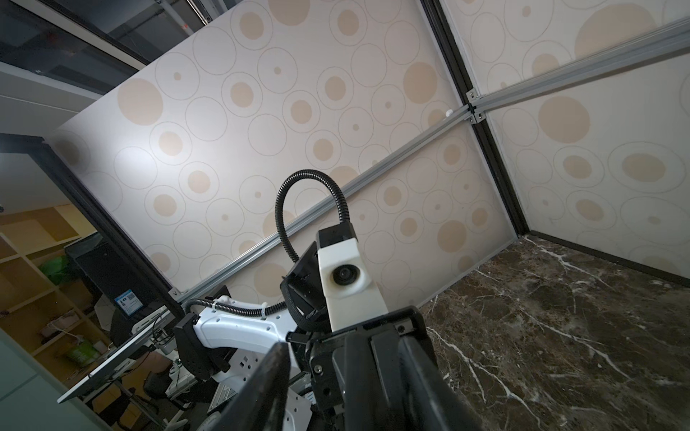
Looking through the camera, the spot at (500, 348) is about 53.0 cm away.
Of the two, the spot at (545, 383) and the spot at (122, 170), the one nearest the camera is the spot at (545, 383).
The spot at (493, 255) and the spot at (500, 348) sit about 31.0 cm from each other.
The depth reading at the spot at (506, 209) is 81.2 cm.
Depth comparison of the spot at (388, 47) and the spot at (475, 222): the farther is the spot at (475, 222).
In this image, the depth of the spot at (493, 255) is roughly 76.7 cm.
